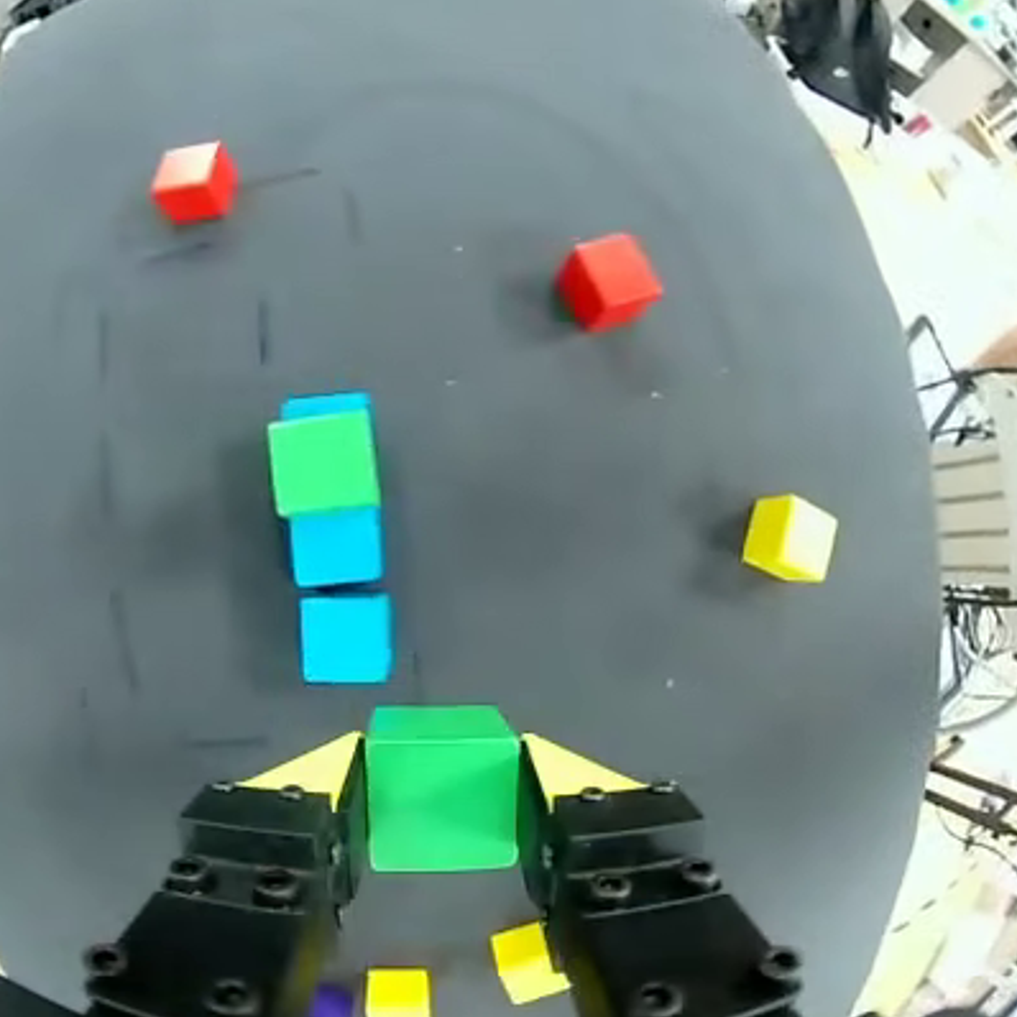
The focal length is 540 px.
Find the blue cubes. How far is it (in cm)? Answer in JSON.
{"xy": [346, 640], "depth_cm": 18.5}
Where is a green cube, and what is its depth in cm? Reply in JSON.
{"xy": [443, 811], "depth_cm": 10.0}
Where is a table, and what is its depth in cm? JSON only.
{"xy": [83, 451], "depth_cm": 21.2}
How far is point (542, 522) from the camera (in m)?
0.220
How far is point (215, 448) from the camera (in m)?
0.215
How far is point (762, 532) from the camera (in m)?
0.212
